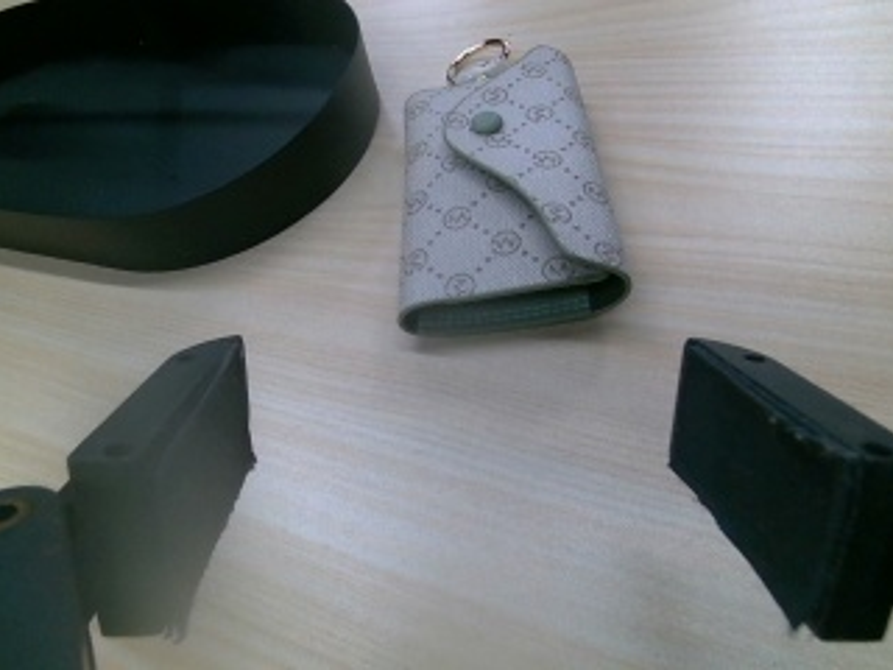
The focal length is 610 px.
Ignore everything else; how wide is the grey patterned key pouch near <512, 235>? I'd put it at 6.0 cm.
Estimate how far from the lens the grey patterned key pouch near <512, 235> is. Close to 17.4 cm.
